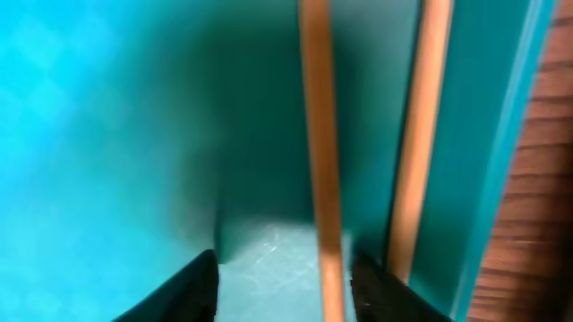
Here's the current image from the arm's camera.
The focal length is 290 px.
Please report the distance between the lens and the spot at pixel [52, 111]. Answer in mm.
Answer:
Roughly 91 mm
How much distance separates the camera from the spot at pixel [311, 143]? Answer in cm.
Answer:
Roughly 8.2 cm
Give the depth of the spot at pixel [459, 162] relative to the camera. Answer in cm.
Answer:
Roughly 8.0 cm
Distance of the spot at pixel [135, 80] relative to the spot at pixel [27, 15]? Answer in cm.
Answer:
Roughly 3.5 cm
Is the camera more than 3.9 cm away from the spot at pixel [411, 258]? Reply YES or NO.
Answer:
YES
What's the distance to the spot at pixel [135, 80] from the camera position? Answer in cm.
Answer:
Roughly 8.6 cm
